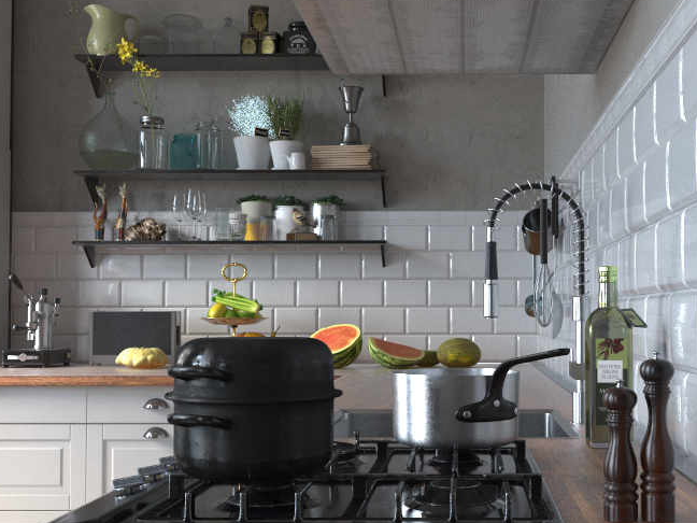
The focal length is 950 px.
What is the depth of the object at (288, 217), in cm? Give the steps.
Edge pixels: (284, 195), (284, 241)
Physical span ≈ 19.8 cm
Span in the image = 241 - 195 = 46 px
Depth = focal length * physical span / span in the image = 950 * 19.8 / 46 = 408.9 cm
